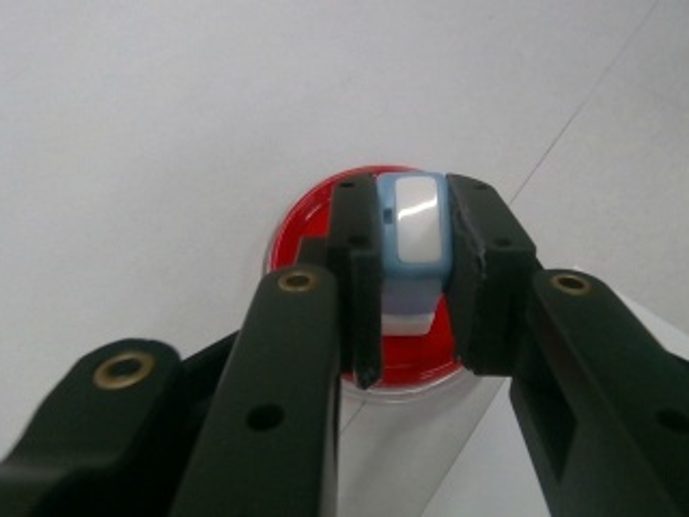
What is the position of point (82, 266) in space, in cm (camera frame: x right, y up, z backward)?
(-8.8, -0.3, -16.4)

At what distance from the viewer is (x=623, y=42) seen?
0.212 meters

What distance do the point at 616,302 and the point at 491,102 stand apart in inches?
5.73

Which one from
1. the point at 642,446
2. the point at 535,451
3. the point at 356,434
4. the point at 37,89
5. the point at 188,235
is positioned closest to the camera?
the point at 642,446

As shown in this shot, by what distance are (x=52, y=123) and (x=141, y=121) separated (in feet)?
0.110

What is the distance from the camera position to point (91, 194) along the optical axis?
176 millimetres

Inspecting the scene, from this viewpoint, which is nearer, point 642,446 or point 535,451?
point 642,446

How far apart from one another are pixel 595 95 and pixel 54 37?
0.777 feet

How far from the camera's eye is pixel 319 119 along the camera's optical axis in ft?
0.627

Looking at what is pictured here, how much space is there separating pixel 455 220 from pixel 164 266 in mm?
107

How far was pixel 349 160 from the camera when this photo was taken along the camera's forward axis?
0.598ft

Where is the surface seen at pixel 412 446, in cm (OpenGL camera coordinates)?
(2.0, -5.6, -13.8)

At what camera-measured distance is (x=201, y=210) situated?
0.568 feet

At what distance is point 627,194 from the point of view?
0.175 m

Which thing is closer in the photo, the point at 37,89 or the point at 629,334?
the point at 629,334

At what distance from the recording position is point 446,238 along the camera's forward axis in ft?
0.330

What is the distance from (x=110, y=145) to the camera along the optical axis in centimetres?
18.6

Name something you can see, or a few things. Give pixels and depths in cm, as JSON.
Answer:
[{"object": "stamp", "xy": [410, 231], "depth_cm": 10.1}, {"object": "red dish", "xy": [308, 216], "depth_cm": 15.5}]
